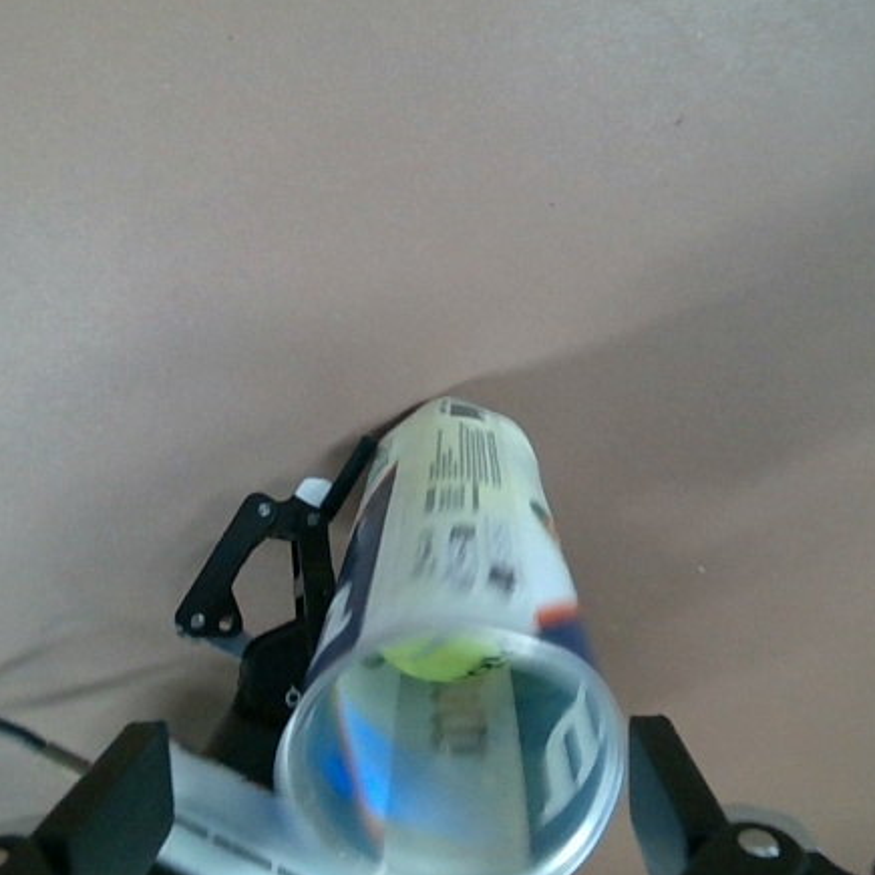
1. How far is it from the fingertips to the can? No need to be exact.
4 cm
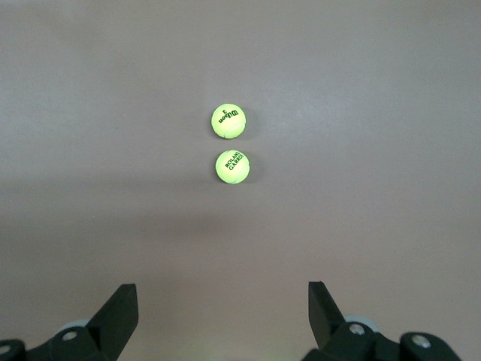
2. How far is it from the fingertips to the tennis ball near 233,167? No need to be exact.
42 cm
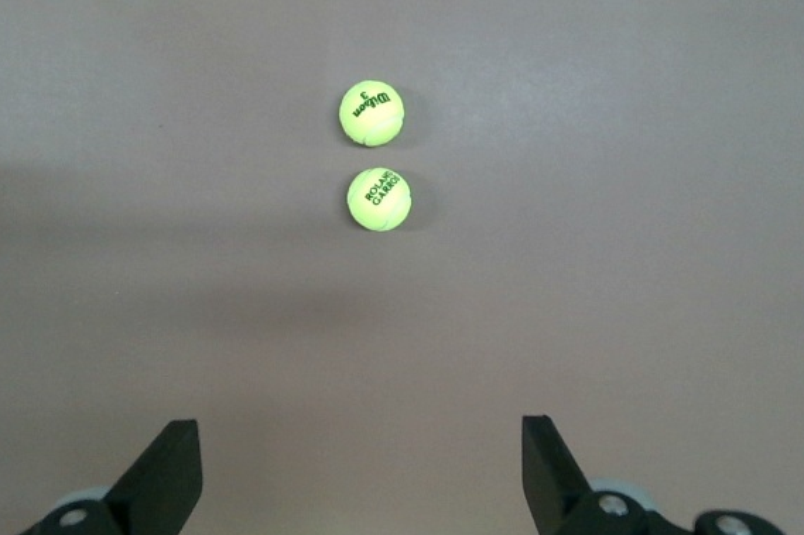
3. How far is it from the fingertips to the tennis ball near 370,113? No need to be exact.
43 cm
